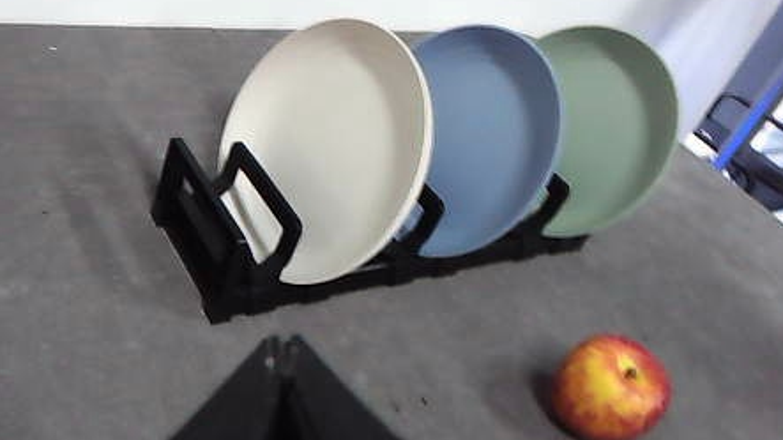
* **the rack located at (x=235, y=283) along-axis distance ahead of gripper (centimetres):** 38.4
* **the rack located at (x=235, y=283) horizontal side vs hand:** left
